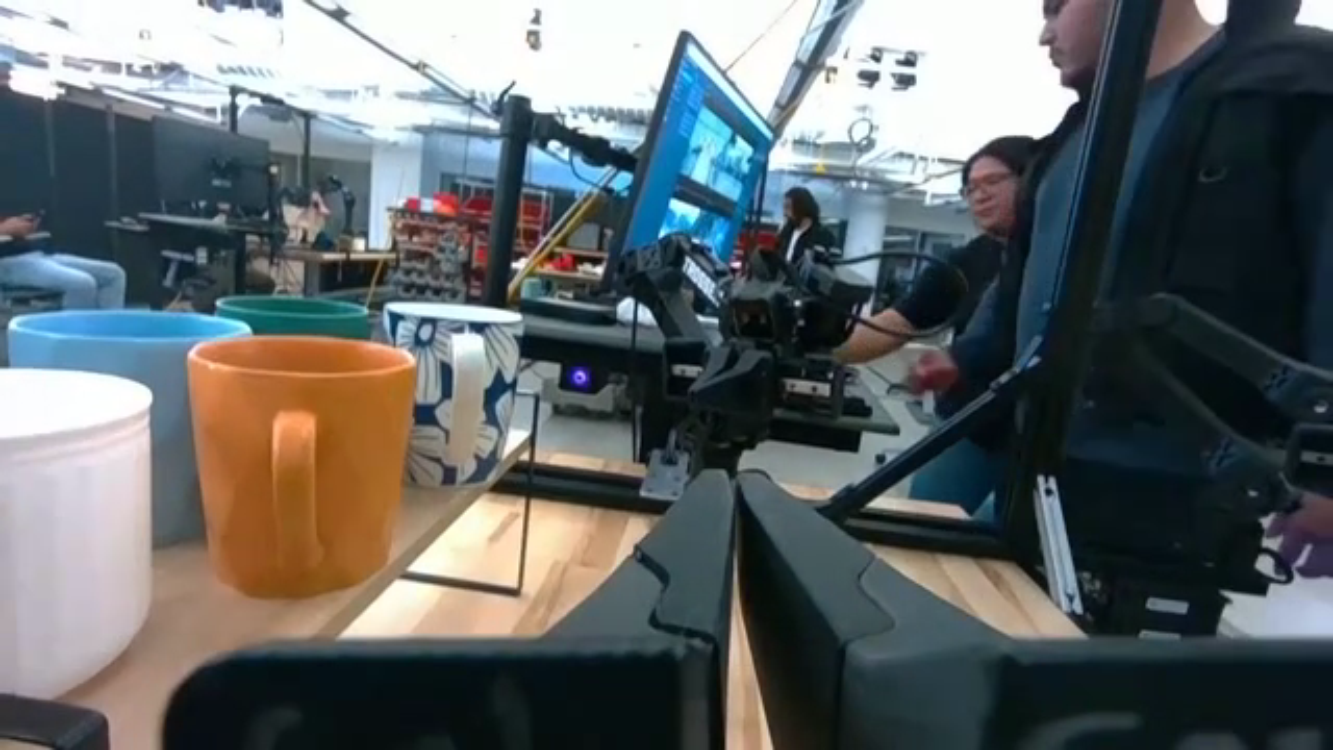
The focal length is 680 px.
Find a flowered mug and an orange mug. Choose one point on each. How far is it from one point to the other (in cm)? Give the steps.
Flowered mug: pixel (461, 336), depth ~ 38.0 cm
Orange mug: pixel (298, 396), depth ~ 24.9 cm
Offset in the image plane ~ 3.7 cm
Depth offset = 38.0 - 24.9 = 13.1 cm
Distance = sqrt(offset in the image plane**2 + depth offset**2) = sqrt(3.7**2 + 13.1**2) = 13.6 cm
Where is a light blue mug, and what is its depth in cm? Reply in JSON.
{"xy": [132, 344], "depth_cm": 26.8}
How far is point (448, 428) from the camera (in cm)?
38.6
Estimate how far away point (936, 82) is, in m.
3.996
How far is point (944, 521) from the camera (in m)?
0.699
